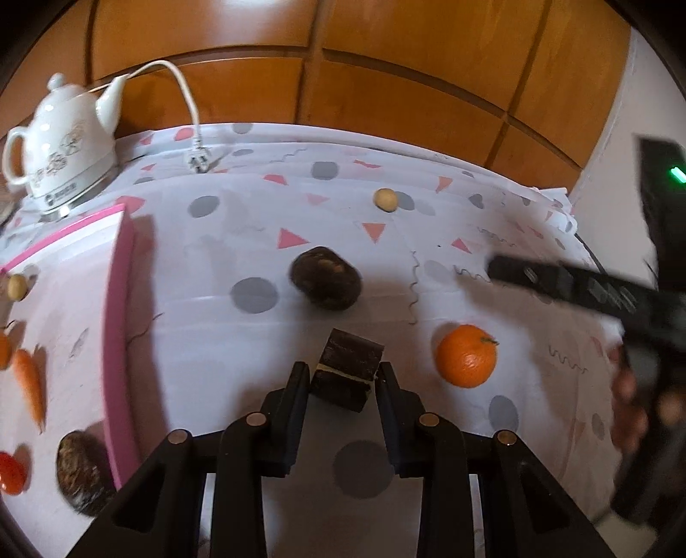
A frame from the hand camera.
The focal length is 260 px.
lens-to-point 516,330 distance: 7.8 inches.
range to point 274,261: 7.3 inches.
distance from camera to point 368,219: 9.9 inches.
